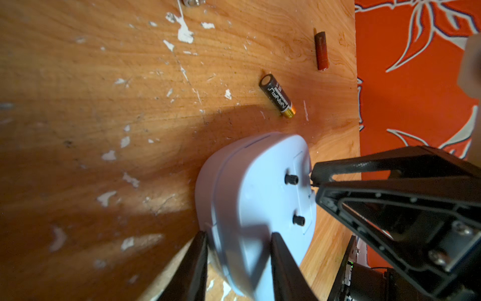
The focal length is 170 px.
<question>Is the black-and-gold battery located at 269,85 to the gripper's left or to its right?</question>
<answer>right</answer>
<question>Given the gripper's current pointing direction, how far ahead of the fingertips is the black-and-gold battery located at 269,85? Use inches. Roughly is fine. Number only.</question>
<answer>4</answer>
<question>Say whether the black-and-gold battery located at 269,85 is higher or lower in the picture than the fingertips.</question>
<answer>higher</answer>
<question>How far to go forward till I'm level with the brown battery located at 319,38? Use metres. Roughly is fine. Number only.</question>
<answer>0.22</answer>
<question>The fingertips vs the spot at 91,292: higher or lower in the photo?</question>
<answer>higher</answer>
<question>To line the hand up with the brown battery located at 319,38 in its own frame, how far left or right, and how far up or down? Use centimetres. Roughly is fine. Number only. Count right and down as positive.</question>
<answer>(11, -11)</answer>
